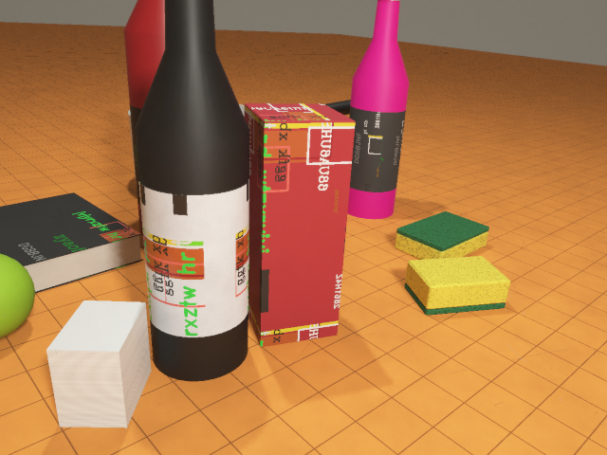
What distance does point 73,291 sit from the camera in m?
0.517

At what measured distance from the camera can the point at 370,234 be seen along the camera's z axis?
0.679 metres

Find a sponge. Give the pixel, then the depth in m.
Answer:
(441, 237), 0.611 m

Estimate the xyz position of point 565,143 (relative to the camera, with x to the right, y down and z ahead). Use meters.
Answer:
(0.659, -0.211, 1.270)

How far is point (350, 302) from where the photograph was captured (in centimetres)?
51.7

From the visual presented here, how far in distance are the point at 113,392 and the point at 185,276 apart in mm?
87

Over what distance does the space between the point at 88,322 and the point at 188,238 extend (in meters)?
0.088

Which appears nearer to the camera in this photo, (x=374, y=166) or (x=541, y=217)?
(x=374, y=166)

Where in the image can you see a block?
(101, 364)

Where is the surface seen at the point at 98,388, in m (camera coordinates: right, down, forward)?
(-0.132, 0.103, 0.344)

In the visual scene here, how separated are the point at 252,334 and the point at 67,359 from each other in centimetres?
16.3

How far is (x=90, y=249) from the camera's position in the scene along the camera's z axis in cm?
53.8

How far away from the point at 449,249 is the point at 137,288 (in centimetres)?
34.3

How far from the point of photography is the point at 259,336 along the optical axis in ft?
1.457

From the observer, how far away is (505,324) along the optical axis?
19.32 inches

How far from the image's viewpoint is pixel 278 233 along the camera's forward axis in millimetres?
407

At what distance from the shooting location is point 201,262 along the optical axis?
0.364 metres

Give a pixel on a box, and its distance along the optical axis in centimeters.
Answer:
(297,219), 40.7 centimeters

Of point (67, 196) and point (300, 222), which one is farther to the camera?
point (67, 196)

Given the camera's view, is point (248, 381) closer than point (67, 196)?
Yes
